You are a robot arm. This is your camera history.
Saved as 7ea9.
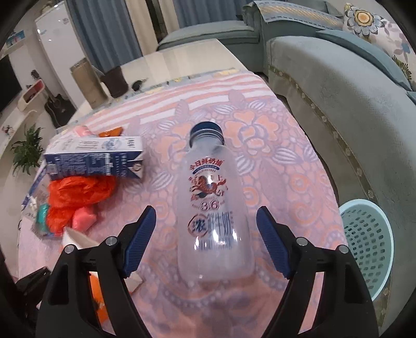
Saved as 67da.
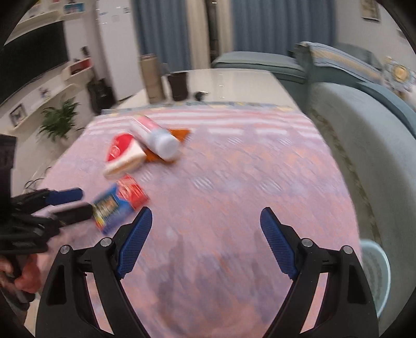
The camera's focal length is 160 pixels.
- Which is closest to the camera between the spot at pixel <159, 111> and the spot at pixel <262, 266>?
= spot at pixel <262, 266>
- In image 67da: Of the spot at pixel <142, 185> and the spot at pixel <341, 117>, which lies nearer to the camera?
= spot at pixel <142, 185>
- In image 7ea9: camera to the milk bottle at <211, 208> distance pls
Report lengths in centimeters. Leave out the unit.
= 10.9
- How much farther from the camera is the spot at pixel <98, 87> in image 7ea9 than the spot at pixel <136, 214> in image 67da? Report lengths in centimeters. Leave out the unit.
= 17.5
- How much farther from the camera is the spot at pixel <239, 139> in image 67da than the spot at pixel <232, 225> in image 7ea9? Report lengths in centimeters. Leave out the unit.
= 20.1
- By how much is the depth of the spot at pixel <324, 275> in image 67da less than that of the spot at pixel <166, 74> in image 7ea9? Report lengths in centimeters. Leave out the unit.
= 31.8
